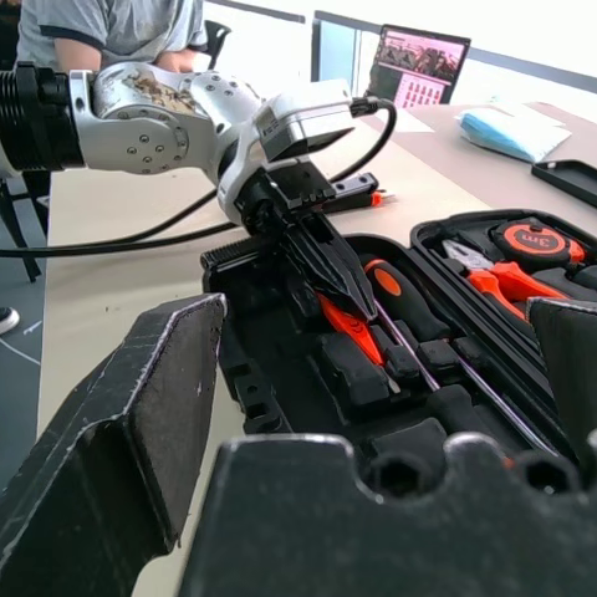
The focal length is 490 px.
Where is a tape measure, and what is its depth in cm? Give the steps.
Pixel: (531, 243)
Endpoints: (500, 226), (566, 264)
Size in pixels = √((566 - 500)² + (264 - 226)²) = 76 px
True size ≈ 5.8 cm
Distance from the camera = focal length · true size / size in pixels = 490 · 5.8 / 76 = 37.4 cm
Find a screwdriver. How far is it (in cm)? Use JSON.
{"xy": [409, 307], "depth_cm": 29.4}
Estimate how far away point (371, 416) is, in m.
0.238
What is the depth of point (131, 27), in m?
1.016
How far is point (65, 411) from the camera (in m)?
0.060
